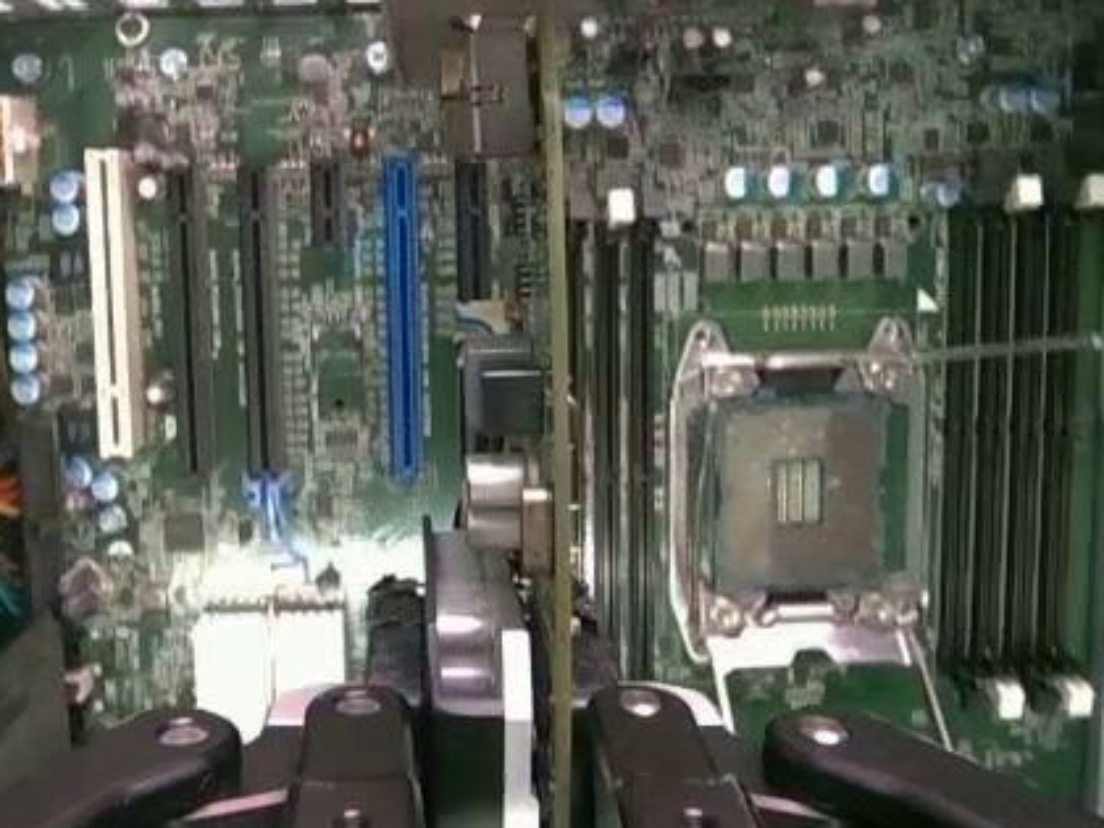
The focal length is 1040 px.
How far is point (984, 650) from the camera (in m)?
0.308
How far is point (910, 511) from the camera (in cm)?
30.7
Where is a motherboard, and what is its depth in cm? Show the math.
Pixel: (834, 216)
Edges: (9, 316), (1091, 355)
Size in pixels = √((1091 − 9)² + (355 − 316)²) = 1083 px
Real size ≈ 31.6 cm
Distance from the camera = focal length × real size / size in pixels = 1040 × 31.6 / 1083 = 30.3 cm
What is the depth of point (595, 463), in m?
0.304
